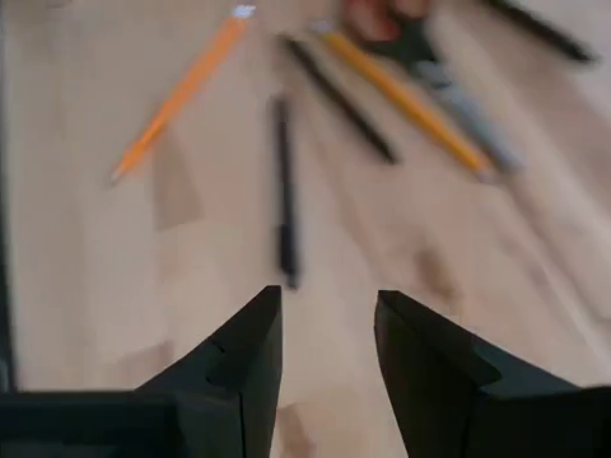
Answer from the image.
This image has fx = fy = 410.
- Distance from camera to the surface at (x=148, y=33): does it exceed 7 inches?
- Yes
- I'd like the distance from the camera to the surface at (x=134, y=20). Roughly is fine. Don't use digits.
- Fourteen inches
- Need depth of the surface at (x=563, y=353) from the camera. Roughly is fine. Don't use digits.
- Eight inches
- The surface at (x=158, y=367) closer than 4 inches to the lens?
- No
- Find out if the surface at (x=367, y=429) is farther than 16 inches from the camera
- No
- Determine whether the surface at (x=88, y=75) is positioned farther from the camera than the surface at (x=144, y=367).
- Yes
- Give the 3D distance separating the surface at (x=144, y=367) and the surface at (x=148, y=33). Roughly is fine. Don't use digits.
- Ten inches
